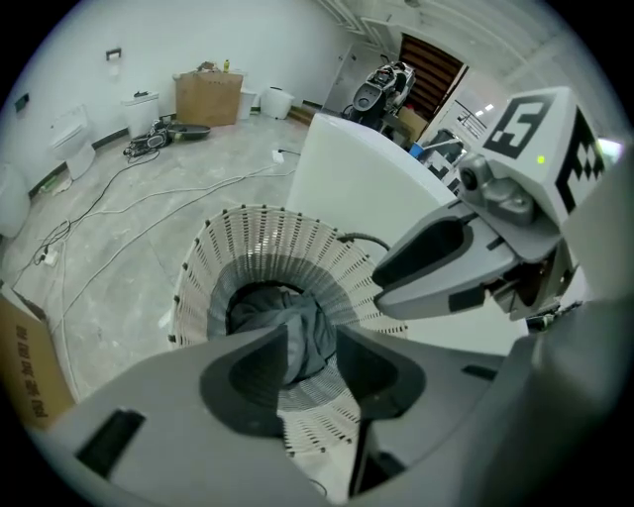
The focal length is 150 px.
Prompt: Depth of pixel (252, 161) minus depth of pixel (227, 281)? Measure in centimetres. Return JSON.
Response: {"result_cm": 68.1}

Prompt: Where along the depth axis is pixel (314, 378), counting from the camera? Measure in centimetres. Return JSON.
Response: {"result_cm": 33.4}

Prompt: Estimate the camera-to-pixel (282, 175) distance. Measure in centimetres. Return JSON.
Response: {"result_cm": 103.6}

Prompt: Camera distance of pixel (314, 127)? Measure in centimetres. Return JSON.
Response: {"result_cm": 30.0}

